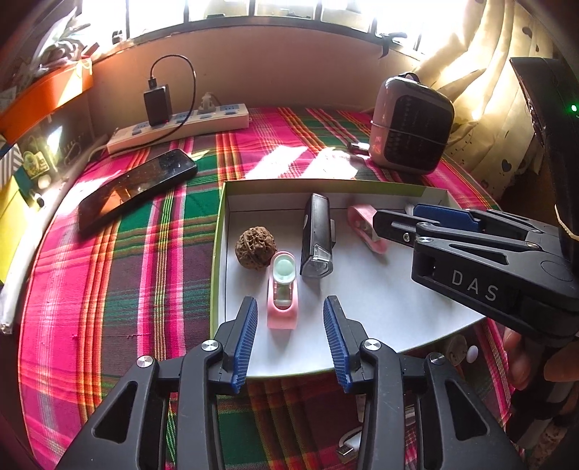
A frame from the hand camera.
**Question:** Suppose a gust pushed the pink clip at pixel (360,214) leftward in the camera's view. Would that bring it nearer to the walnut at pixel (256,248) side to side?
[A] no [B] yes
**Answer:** B

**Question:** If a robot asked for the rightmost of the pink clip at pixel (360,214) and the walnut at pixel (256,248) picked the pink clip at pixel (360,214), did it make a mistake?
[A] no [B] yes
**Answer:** A

